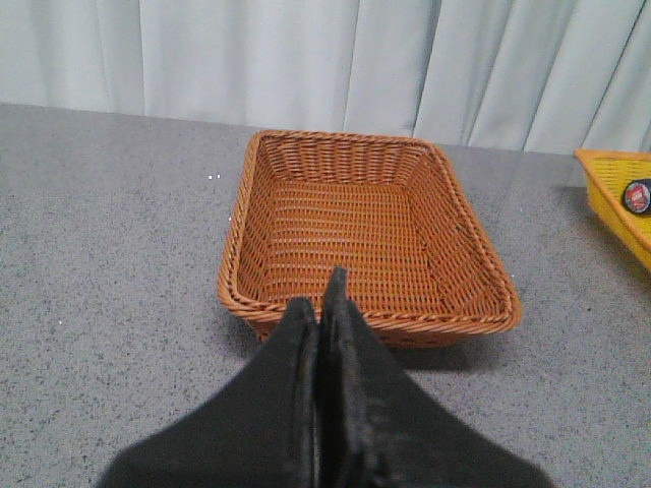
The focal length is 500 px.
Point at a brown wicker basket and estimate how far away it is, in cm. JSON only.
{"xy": [373, 205], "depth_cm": 61.0}
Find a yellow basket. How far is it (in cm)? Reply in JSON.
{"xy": [611, 170], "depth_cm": 67.1}
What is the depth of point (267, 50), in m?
0.74
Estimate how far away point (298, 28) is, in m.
0.72
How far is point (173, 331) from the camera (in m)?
0.43
